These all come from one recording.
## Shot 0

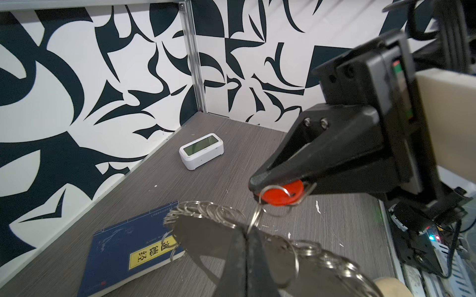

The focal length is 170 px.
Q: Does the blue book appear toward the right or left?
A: left
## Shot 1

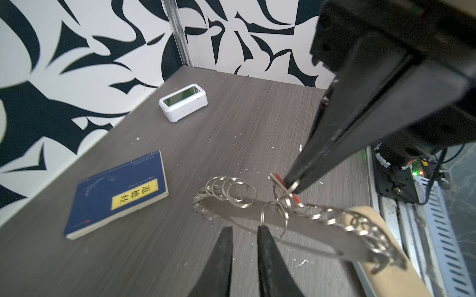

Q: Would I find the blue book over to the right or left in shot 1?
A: left
